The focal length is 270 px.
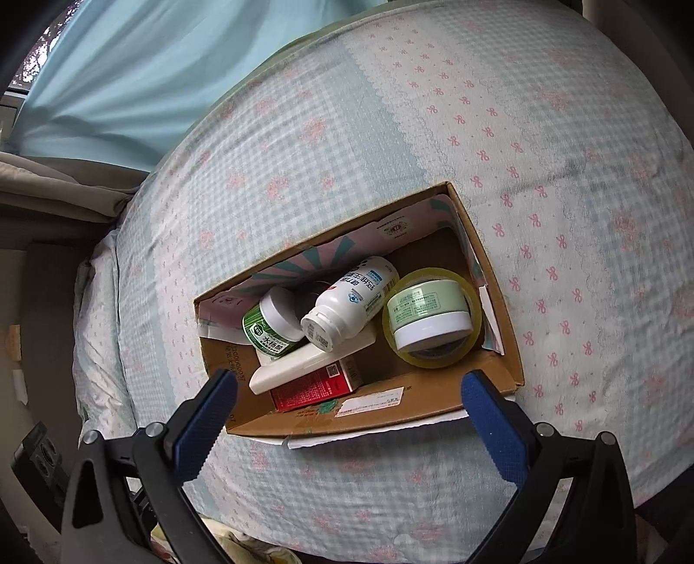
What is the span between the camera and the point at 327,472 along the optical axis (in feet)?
1.032

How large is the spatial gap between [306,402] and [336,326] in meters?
0.122

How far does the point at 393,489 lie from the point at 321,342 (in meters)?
0.229

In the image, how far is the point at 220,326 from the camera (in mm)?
315

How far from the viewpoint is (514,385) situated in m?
0.156

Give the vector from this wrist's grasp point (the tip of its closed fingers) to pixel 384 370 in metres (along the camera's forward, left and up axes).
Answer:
(0.158, -0.040, -0.045)

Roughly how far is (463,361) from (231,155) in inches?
19.90

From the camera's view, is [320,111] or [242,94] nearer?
[320,111]

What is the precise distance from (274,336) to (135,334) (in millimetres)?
590

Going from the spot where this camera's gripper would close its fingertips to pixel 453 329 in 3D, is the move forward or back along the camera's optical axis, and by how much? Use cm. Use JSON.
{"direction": "forward", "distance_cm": 6.0}

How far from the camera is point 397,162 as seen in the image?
293 millimetres

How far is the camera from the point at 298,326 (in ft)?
0.952

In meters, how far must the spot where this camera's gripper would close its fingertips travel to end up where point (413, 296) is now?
0.098

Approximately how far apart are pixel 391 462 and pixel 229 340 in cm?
25.8

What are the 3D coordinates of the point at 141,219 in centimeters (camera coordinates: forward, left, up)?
(56.8, 58.6, 22.0)

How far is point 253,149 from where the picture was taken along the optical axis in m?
0.397

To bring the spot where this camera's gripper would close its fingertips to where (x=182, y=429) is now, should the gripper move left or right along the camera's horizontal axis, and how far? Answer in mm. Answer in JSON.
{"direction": "left", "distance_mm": 57}

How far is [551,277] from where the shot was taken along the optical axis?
0.222 meters

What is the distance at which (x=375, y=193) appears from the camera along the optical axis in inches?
11.94

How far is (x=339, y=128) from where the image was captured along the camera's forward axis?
0.328 meters

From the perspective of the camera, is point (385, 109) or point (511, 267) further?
point (385, 109)

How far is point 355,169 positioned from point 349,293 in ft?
0.591

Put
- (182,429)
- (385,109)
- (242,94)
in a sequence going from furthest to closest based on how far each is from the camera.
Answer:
(242,94) → (385,109) → (182,429)

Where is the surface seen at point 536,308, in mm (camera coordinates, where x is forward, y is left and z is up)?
(231, -200, -12)

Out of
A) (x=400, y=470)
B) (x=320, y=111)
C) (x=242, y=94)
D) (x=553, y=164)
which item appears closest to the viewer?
(x=553, y=164)

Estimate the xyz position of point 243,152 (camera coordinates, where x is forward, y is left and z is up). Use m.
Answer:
(0.408, 0.188, 0.263)
